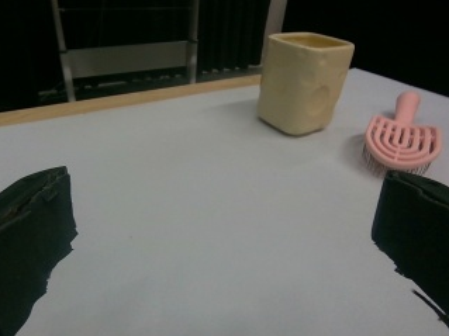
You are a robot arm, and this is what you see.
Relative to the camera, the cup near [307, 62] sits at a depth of 0.339 m.
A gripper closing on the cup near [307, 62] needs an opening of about 0.099 m.
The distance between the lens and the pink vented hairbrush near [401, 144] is 0.332 m.
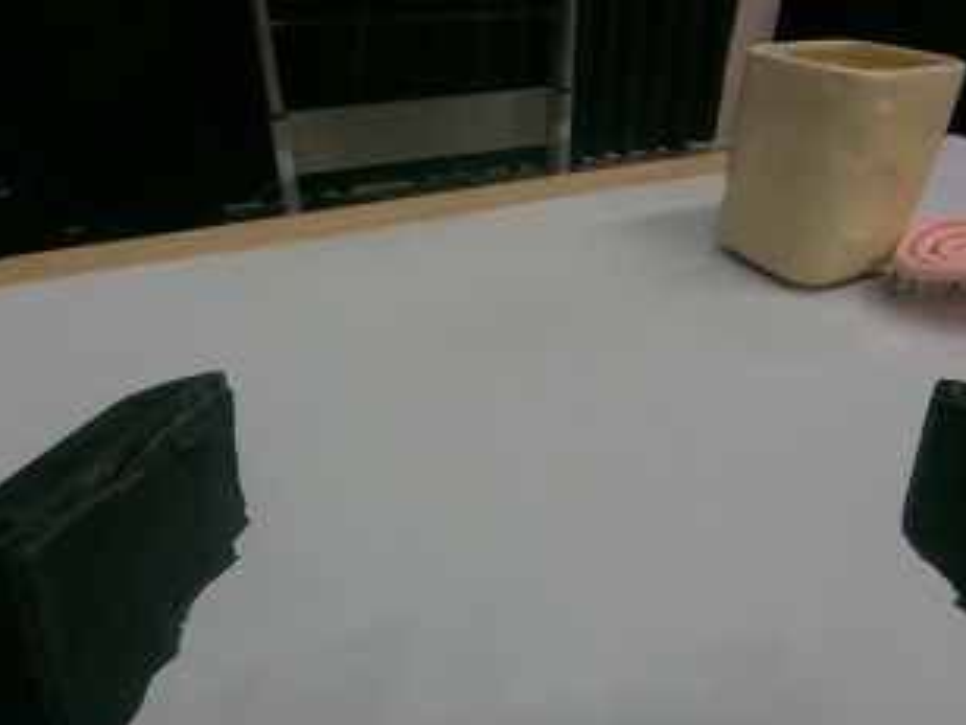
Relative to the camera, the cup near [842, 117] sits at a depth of 0.313 m.
